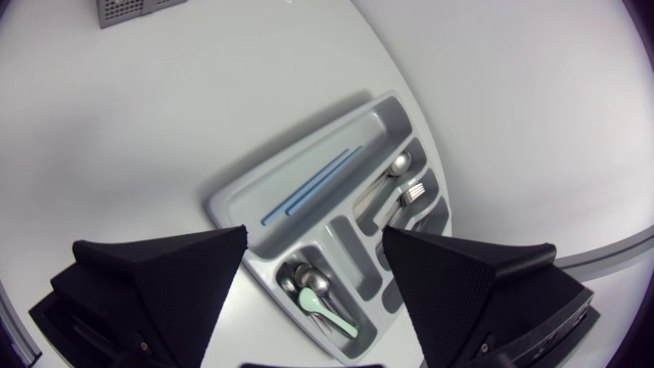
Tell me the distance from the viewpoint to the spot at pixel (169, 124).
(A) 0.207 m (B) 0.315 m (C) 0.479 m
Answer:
(A)
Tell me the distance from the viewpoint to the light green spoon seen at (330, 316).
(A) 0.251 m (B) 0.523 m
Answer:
(A)
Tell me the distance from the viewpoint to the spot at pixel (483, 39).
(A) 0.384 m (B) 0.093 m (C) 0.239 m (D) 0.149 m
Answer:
(A)
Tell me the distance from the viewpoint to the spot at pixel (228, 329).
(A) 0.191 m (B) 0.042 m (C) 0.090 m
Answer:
(A)
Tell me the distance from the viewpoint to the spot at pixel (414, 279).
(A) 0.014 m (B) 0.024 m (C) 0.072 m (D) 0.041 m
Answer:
(C)
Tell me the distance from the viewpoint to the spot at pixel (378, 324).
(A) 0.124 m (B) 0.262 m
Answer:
(B)
